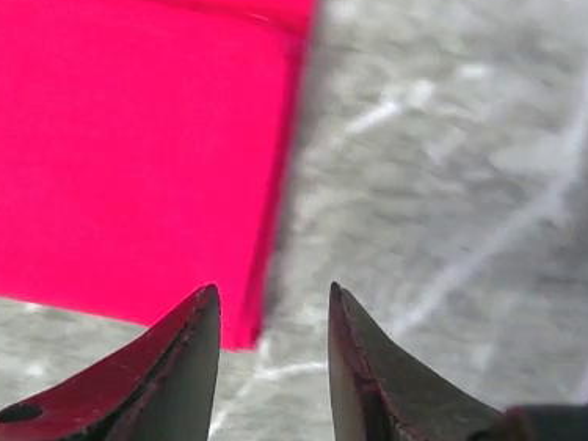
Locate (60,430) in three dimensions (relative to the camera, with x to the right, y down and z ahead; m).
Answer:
(-0.025, 0.022, 0.065)

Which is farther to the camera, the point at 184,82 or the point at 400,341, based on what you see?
the point at 400,341

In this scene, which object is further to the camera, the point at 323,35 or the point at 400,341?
the point at 400,341

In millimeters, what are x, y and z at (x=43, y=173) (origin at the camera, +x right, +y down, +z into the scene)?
(-76, -14, 187)

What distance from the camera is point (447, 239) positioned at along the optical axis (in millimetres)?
189

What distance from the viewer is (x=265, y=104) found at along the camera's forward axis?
0.573 ft

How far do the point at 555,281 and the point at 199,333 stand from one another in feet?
0.399

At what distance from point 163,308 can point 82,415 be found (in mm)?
133

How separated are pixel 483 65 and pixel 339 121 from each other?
0.137 feet

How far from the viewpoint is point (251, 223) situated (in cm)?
19.0

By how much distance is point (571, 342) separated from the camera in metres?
0.200

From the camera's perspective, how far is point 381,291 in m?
0.198

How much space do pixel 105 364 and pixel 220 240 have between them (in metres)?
0.099

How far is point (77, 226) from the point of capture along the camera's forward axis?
0.636ft

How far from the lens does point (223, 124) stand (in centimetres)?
17.8

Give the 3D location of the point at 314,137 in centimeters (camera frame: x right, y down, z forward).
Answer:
(0.6, -2.4, 17.9)

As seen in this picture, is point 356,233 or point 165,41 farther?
point 356,233

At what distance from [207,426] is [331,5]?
110 mm

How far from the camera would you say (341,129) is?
177 mm

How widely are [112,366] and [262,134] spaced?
0.322 feet

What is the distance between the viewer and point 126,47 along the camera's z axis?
0.561 feet
